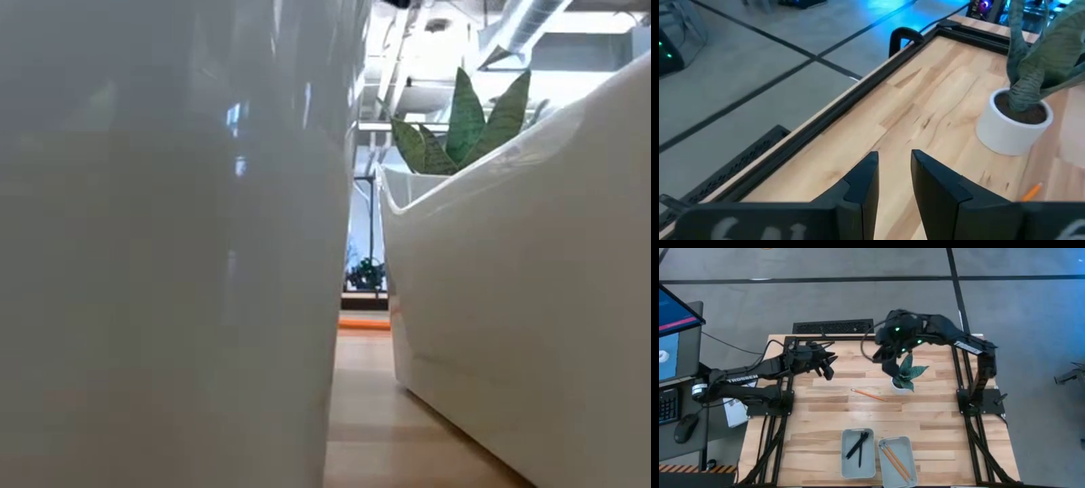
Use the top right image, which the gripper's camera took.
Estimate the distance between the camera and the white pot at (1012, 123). It's about 31.9 cm away.
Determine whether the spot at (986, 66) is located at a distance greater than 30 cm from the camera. Yes.
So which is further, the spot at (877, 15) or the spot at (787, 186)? The more distant is the spot at (877, 15).
